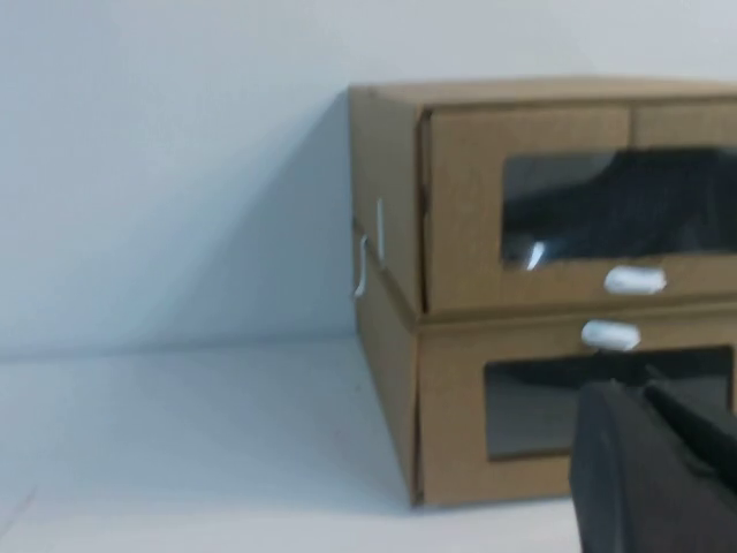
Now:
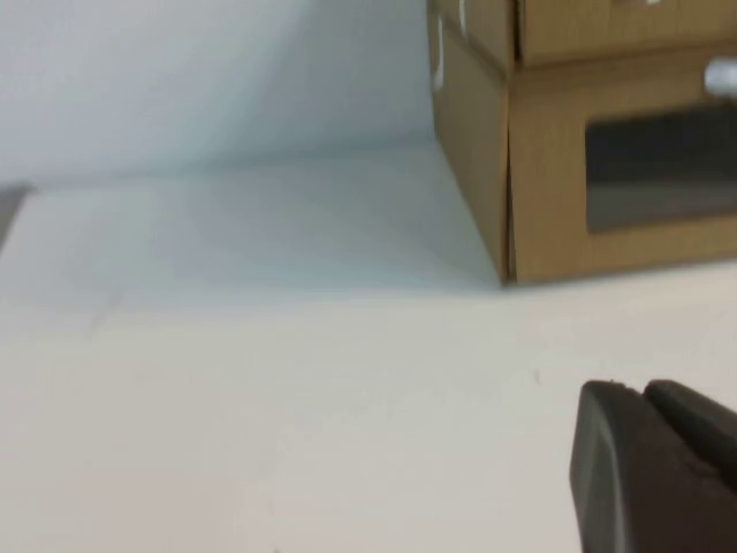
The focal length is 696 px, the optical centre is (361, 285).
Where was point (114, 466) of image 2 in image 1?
out of view
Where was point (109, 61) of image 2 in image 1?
[50, 253]
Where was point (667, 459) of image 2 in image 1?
on the gripper
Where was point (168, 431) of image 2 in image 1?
out of view
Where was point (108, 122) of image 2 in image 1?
[41, 308]
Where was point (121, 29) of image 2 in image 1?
[66, 226]
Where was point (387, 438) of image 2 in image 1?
out of view
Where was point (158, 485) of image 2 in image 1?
out of view
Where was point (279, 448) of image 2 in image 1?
out of view
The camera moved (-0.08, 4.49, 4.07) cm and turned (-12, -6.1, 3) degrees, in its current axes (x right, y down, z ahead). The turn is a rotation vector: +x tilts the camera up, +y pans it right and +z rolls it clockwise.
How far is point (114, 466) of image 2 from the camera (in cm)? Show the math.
In image 1: out of view, so can't triangulate
Estimated depth ≈ 35.6 cm
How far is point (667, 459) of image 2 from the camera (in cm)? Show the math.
In image 1: it moves with the camera, so can't triangulate
Estimated depth ≈ 8.9 cm
